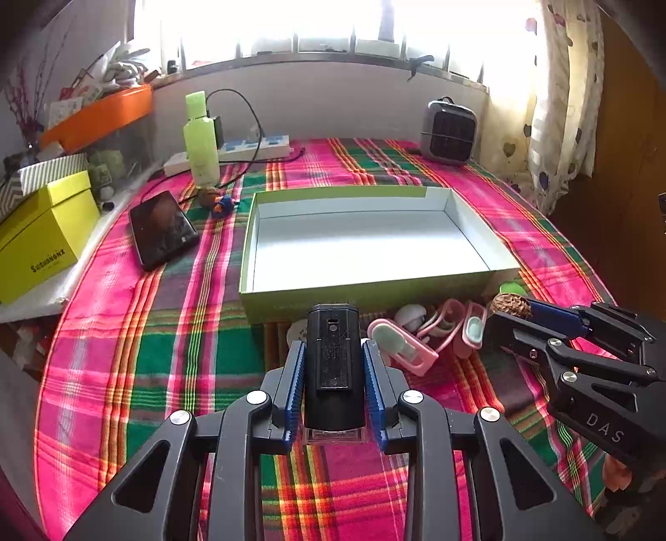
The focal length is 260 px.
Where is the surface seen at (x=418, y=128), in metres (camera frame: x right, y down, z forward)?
(0.242, -0.437, 0.603)

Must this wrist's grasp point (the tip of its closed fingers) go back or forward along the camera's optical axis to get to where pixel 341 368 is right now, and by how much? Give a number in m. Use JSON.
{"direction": "back", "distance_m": 0.024}

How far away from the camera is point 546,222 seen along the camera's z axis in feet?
1.111

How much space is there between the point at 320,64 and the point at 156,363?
0.665m

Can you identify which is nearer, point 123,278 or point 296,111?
point 123,278

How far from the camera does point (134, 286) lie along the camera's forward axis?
0.206 metres

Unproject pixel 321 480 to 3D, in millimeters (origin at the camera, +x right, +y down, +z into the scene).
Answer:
(-7, 114, 116)

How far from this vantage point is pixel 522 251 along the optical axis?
269 millimetres

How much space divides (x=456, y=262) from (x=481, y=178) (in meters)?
0.326

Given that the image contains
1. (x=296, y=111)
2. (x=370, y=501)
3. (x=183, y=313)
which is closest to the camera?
(x=370, y=501)

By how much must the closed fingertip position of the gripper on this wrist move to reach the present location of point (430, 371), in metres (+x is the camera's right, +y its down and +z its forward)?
(0.070, 0.028, 0.036)

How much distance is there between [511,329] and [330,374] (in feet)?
0.335

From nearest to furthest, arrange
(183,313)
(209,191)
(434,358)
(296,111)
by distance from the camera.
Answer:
(434,358) → (183,313) → (209,191) → (296,111)

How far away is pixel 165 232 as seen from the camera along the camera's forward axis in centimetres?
25.2

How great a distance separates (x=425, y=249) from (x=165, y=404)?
27.2 cm

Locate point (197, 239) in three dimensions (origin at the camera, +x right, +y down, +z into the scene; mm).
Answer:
(-149, -48, 251)

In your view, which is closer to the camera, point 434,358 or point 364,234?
point 434,358

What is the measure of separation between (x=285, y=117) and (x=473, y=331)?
24.35 inches

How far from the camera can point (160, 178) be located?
400 mm

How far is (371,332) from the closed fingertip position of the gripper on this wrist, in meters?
0.039

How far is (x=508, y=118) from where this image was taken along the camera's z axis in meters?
0.509

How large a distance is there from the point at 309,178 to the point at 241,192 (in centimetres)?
10.1

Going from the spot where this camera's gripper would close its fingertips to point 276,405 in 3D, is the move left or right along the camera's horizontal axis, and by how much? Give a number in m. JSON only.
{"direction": "left", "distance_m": 0.018}

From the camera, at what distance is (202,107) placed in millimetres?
269

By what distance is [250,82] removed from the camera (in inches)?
17.71

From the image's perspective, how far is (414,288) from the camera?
0.592 feet

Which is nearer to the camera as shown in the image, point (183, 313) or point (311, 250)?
point (183, 313)
